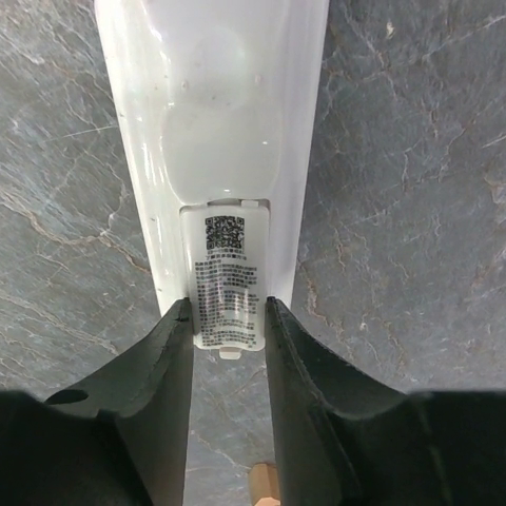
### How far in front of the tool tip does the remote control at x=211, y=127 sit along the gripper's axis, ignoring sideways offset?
0.8 centimeters

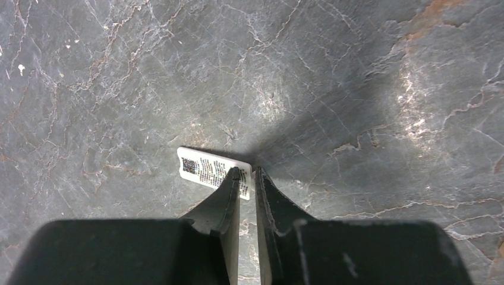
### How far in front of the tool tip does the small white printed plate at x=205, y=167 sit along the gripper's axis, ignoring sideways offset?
1.4 centimeters

